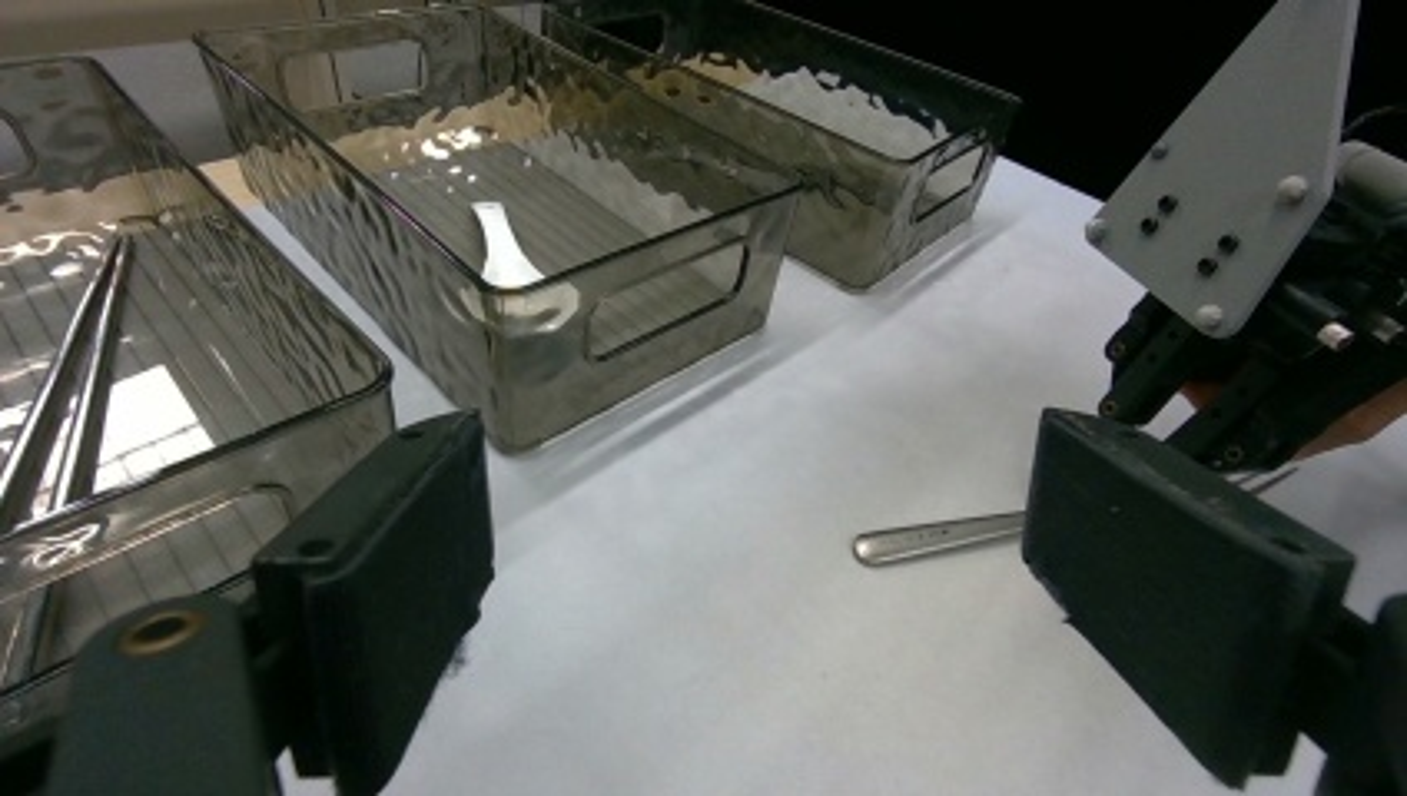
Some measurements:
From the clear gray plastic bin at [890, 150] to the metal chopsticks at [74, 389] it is 45.8 cm.
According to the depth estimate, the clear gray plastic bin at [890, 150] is 49.3 cm from the camera.
